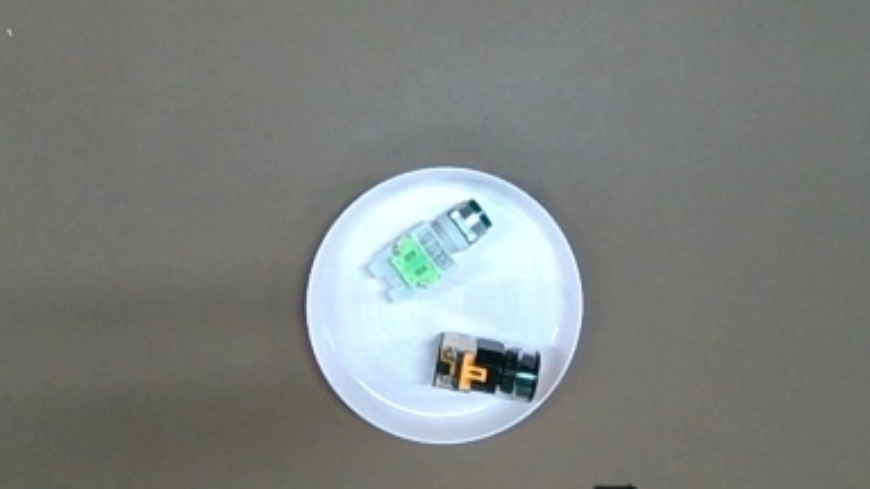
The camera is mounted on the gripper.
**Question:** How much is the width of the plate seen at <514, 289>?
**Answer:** Around 18.5 centimetres, I'd say.

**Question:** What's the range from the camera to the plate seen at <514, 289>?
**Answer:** Depth: 59.8 centimetres.

